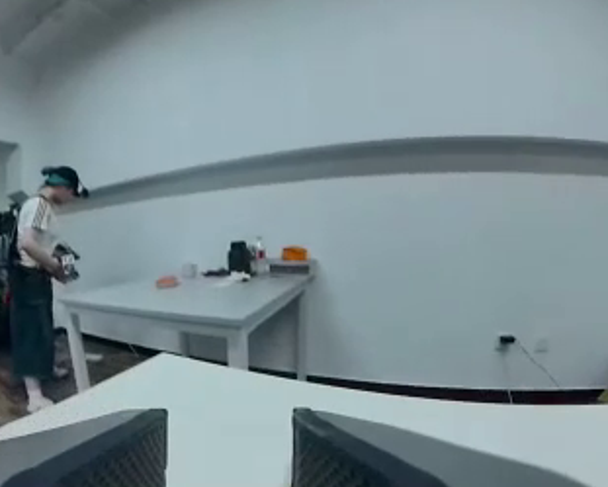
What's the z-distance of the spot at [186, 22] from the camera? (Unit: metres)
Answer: About 1.770 m.
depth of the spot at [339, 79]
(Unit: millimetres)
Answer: It's about 1604 mm away.
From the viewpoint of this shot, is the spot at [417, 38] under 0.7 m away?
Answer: no
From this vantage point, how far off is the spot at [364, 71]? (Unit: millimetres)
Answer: 1572 mm from the camera.
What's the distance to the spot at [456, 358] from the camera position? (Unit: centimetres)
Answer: It's 166.1 cm away.
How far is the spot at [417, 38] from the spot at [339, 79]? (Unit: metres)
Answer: Close to 0.500 m.
